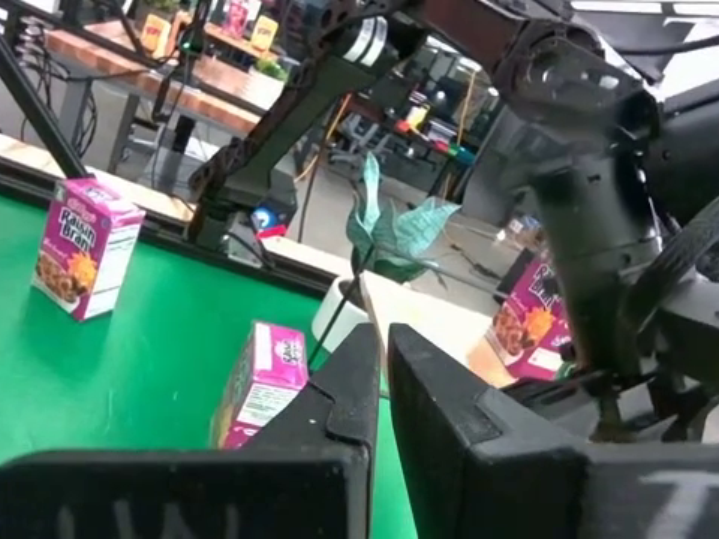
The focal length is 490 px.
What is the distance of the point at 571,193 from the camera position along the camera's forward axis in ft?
0.869

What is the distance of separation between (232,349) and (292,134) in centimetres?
25.8

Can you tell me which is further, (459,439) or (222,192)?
(222,192)

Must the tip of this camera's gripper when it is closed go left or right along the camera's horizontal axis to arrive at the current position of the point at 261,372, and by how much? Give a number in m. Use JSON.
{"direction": "left", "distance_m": 0.078}

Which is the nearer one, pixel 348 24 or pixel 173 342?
pixel 348 24

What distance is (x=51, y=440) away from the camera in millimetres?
357

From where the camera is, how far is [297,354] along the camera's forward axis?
381mm

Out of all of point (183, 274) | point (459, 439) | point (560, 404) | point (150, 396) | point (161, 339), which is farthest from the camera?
point (183, 274)

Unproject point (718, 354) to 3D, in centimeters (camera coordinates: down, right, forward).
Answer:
(3.7, 15.7, 21.7)

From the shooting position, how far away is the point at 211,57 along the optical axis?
1916 millimetres

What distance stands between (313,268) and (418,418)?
735 mm

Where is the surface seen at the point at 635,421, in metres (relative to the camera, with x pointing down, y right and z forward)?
(0.078, 0.141, 0.253)

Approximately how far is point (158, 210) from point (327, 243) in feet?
7.992

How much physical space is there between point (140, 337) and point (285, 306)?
226mm

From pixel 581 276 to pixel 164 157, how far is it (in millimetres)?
2477

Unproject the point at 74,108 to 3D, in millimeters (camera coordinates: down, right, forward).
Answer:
(-552, -979, 1643)

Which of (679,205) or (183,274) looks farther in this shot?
(183,274)

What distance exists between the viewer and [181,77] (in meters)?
1.598

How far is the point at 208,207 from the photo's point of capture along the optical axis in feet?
2.183

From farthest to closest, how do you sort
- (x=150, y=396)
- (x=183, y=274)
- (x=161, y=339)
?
(x=183, y=274), (x=161, y=339), (x=150, y=396)

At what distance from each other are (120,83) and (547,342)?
1607mm

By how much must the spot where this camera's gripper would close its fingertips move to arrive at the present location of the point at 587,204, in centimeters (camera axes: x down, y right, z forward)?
(-5.3, 11.3, 15.2)

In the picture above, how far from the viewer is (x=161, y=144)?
241.9cm

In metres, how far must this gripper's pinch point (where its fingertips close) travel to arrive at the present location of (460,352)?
0.369

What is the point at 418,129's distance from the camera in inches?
184.30

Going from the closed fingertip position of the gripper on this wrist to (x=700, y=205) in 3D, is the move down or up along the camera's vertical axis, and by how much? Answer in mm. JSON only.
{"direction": "up", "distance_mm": 48}

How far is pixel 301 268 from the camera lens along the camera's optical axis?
0.786m
